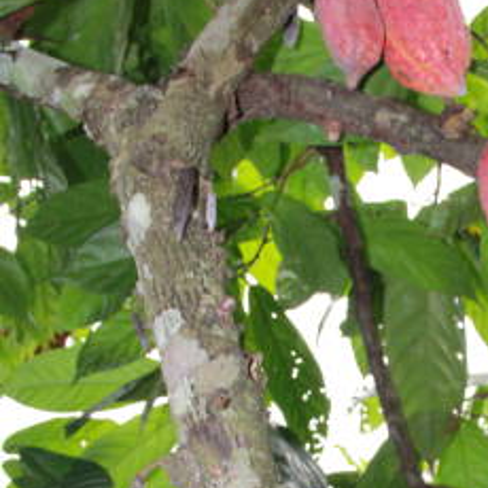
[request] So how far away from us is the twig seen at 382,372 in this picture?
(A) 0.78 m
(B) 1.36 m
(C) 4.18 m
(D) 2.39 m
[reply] (B) 1.36 m
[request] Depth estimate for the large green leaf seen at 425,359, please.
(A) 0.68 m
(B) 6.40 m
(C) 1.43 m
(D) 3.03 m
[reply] (C) 1.43 m
